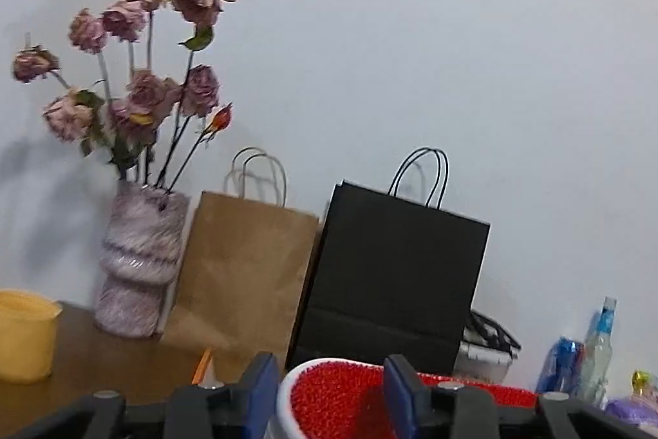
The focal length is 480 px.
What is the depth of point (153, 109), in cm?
60.2
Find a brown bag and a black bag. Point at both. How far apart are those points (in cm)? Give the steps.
Brown bag: pixel (248, 251), depth ≈ 76.2 cm
Black bag: pixel (391, 280), depth ≈ 73.2 cm
Gap across the image ≈ 23.0 cm
Depth gap = 76.2 - 73.2 = 3.0 cm
Total distance = √(gap across the image² + depth gap²) = √(23.0² + 3.0²) = 23.2 cm
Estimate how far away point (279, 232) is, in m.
0.766
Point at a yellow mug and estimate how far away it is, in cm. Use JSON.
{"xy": [19, 321], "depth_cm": 41.6}
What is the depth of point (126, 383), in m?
0.525
